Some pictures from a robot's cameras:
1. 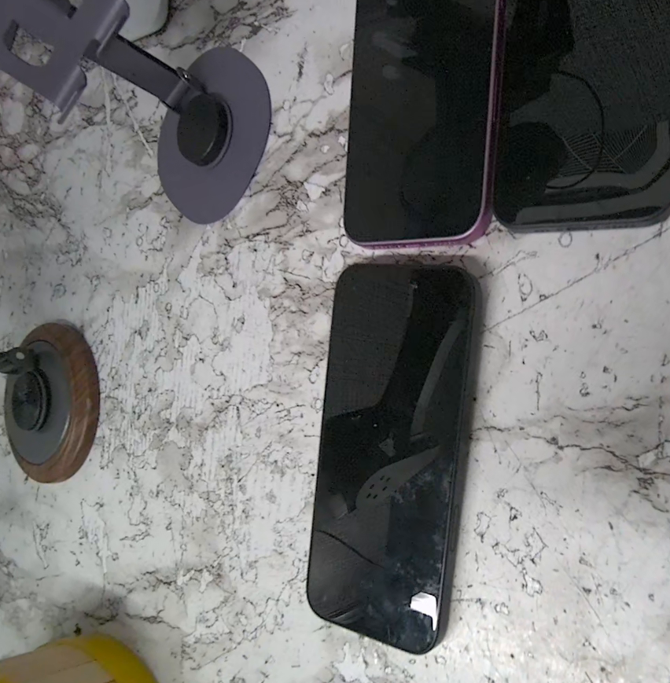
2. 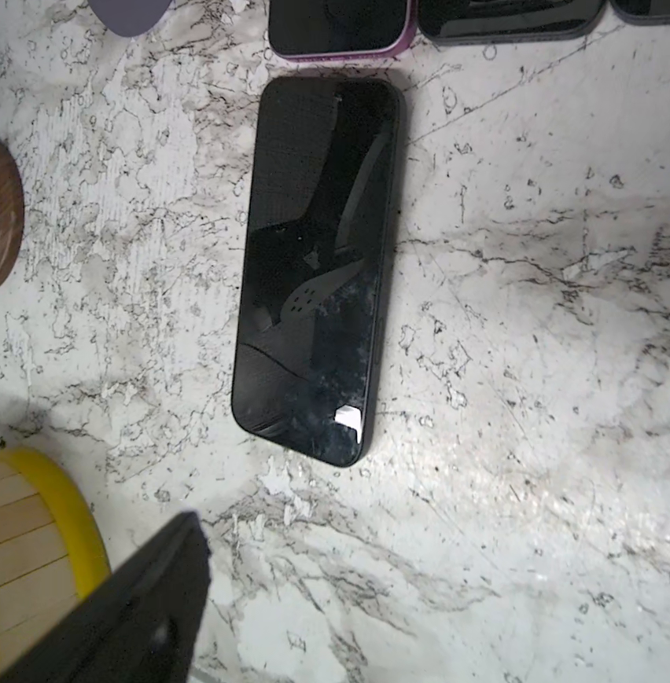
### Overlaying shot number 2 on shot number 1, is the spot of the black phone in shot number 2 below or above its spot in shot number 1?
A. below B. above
B.

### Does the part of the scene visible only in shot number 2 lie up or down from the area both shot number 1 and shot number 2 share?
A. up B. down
B.

